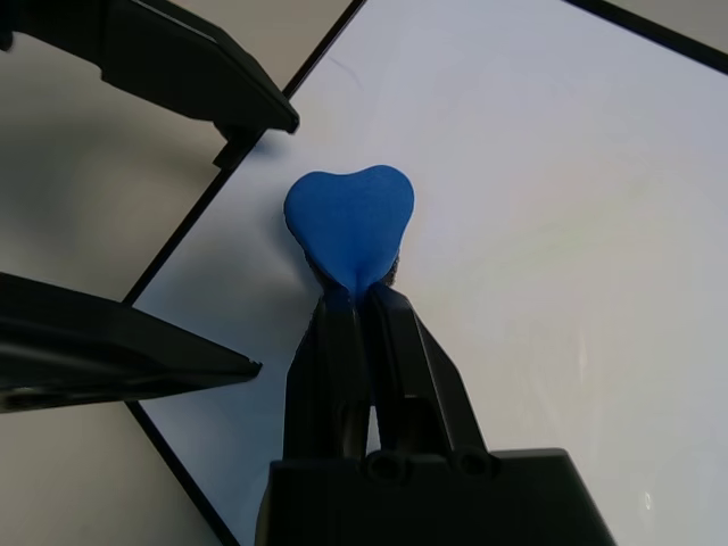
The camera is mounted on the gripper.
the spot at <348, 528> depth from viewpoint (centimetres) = 6.0
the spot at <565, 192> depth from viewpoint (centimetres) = 17.5
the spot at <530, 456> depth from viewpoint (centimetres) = 6.9
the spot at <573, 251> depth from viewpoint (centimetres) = 16.9
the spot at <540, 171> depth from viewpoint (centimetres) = 17.8
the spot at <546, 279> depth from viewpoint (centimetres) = 16.9
